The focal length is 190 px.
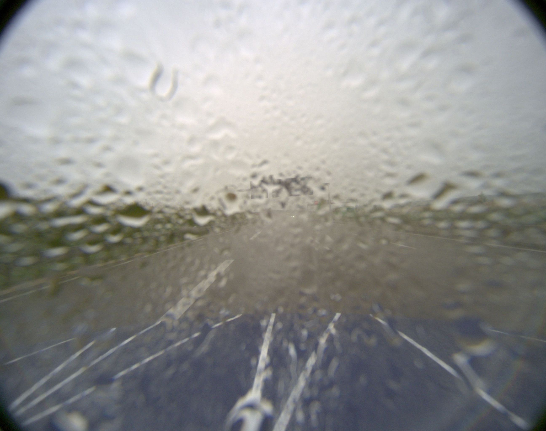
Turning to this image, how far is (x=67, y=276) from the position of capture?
6162mm

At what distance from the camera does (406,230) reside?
15.9 m

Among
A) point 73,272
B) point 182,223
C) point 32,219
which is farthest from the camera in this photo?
point 182,223

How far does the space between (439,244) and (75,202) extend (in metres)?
23.4

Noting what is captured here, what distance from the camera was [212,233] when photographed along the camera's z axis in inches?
779

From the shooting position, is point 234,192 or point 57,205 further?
point 234,192

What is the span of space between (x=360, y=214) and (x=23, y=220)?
29.6 meters

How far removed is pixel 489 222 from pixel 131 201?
27243mm

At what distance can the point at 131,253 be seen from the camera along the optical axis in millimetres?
9059

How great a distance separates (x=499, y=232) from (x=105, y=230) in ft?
72.2

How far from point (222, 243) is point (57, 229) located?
8.34 meters

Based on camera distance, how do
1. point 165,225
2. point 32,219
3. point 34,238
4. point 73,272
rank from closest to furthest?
point 73,272, point 34,238, point 32,219, point 165,225

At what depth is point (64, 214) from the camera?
453 inches

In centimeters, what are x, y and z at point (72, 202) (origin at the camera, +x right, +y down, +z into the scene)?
(-1411, -109, 1345)

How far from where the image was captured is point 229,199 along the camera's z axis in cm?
4292

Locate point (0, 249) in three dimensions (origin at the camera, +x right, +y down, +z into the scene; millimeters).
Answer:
(-10547, 1235, 7398)

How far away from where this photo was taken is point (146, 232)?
15.4 meters

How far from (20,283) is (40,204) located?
9155 mm

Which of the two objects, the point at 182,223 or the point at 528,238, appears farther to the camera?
the point at 182,223

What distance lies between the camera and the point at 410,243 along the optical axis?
1015 cm

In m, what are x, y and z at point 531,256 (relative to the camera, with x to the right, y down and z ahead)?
(9.14, 1.37, 6.80)

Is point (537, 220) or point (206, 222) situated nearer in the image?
point (537, 220)

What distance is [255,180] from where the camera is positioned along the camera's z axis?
43.3 meters
